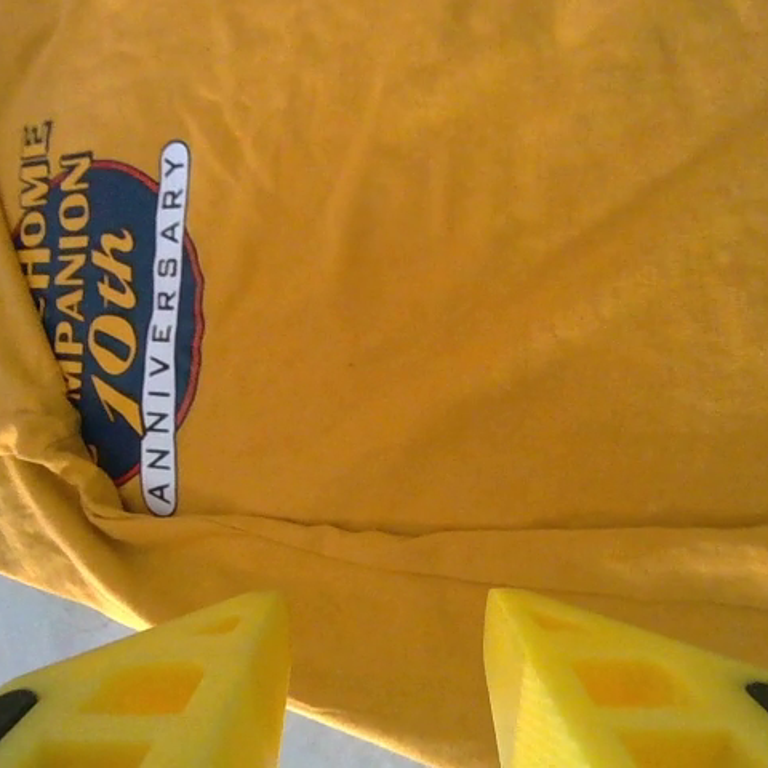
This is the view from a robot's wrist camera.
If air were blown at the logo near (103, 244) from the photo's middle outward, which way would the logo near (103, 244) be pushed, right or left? Left
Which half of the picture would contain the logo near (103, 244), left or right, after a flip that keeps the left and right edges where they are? Left
